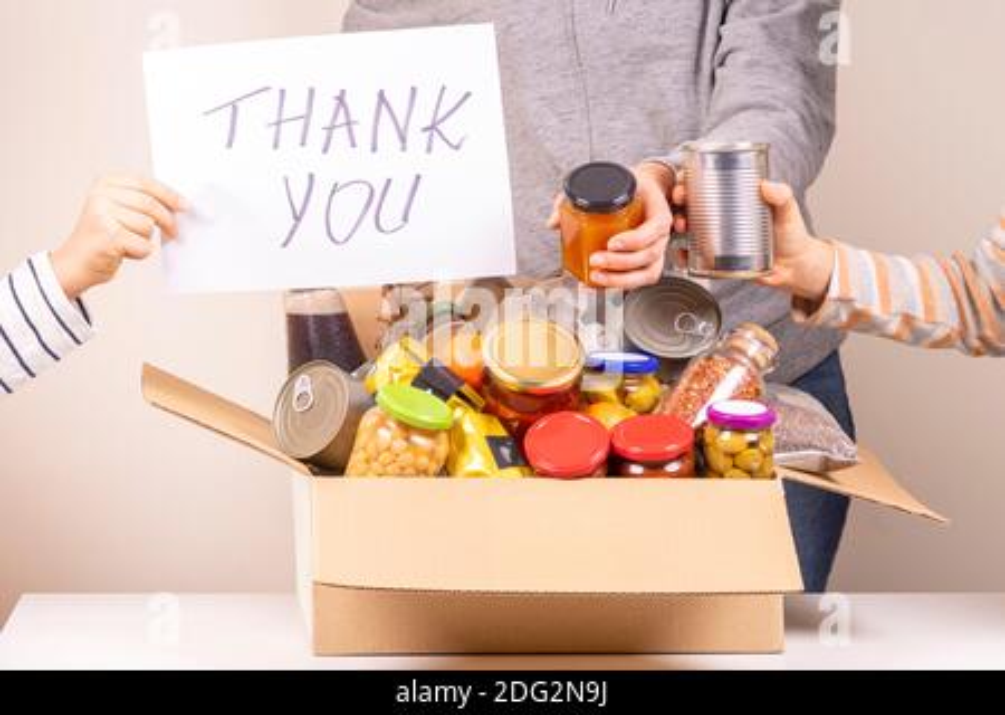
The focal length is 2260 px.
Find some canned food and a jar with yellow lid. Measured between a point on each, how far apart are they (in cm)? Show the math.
Canned food: at (729, 211), depth: about 183.1 cm
Jar with yellow lid: at (530, 372), depth: about 180.9 cm
Offset across the image: about 20.7 cm
Depth offset = 183.1 - 180.9 = 2.2 cm
Straight-line distance = sqrt(offset across the image^2 + depth offset^2) = sqrt(20.7^2 + 2.2^2) = 20.8 cm
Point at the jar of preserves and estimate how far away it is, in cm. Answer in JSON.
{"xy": [597, 213], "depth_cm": 183.8}
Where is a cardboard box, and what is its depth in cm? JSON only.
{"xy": [539, 555], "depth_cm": 171.0}
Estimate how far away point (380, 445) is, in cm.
174.8
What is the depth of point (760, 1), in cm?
227.2
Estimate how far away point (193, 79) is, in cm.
192.2
